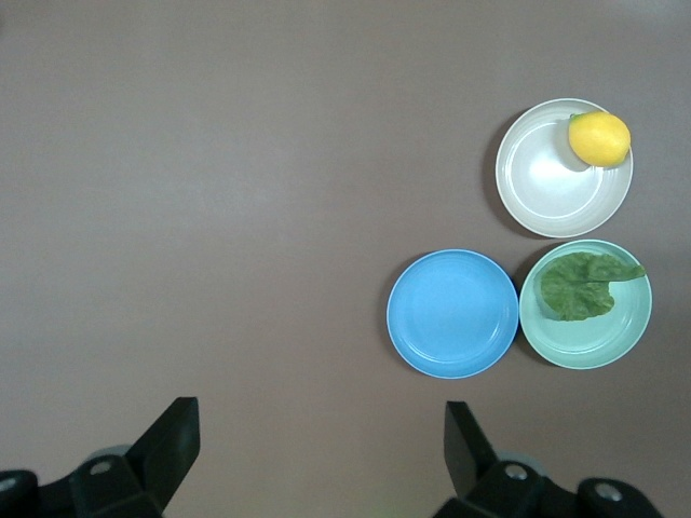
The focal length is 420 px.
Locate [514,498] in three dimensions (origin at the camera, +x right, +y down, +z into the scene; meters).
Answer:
(0.038, 0.054, 0.095)

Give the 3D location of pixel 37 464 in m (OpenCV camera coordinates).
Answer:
(-0.514, 0.331, 0.685)

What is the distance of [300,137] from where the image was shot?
623mm

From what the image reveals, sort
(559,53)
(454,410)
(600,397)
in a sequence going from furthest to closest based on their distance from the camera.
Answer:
1. (600,397)
2. (559,53)
3. (454,410)

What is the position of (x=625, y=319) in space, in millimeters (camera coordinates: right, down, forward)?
(422, 86, 633)

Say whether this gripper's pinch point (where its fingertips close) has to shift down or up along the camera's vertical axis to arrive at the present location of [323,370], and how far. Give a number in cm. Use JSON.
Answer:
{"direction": "down", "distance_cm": 10.7}

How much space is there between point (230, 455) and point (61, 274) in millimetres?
394

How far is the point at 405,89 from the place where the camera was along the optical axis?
2.010 ft

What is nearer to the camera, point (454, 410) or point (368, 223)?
point (454, 410)

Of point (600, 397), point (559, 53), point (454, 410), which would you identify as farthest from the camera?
point (600, 397)

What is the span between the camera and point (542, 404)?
661mm

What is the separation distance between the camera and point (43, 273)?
25.57 inches

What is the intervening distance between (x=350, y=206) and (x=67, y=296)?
466 millimetres

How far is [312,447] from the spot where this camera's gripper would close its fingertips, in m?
0.565

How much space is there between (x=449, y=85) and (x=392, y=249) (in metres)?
0.255

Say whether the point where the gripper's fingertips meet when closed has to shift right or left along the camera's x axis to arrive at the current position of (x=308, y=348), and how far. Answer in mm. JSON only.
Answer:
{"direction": "left", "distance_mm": 53}

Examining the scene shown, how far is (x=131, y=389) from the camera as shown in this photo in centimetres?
66.9

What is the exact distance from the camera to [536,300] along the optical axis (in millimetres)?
632

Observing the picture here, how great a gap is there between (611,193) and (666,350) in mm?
266

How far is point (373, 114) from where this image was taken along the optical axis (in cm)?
61.8

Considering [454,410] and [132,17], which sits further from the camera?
[132,17]

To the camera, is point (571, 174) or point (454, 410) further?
point (571, 174)

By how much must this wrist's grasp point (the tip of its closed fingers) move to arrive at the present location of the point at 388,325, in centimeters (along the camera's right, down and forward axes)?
(6.9, 3.0, 46.0)

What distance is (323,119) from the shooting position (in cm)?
61.9

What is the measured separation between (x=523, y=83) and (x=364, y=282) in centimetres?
37.5

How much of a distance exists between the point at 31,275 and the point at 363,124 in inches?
22.28

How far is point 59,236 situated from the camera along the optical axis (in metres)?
0.643
